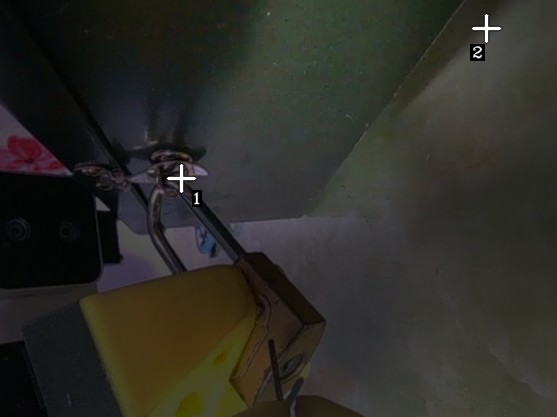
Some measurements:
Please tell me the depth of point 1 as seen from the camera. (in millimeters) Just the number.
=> 146
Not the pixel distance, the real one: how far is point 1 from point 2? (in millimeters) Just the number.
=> 91
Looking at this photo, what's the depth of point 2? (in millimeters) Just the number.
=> 134
